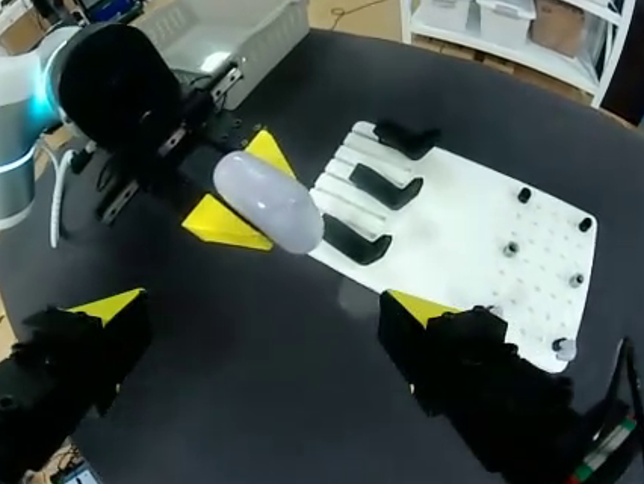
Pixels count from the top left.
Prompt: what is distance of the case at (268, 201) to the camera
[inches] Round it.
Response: 5 inches.

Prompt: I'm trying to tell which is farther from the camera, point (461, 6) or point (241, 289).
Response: Point (461, 6).

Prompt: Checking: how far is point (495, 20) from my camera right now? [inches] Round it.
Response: 42 inches.

